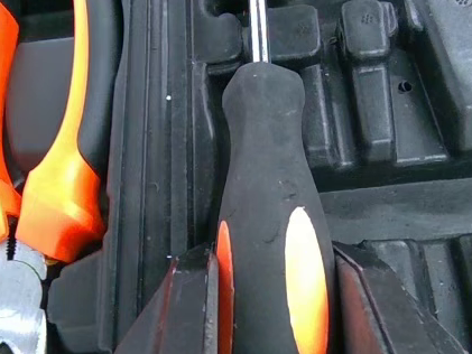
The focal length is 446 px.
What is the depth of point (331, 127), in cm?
11.7
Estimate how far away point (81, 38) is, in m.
0.124
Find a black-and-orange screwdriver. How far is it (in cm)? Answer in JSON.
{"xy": [280, 290], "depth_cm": 7.4}
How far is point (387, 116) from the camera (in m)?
0.114
